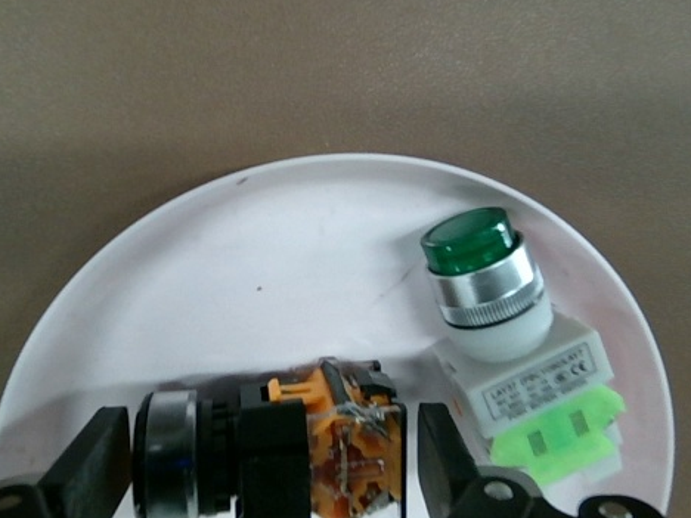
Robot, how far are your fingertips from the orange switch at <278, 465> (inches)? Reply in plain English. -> Straight-line range from the fingertips to the orange switch at <278, 465>: 1.0 inches.
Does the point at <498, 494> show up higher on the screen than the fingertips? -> No.
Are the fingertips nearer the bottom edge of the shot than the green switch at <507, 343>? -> Yes.
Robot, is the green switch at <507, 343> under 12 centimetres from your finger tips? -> yes
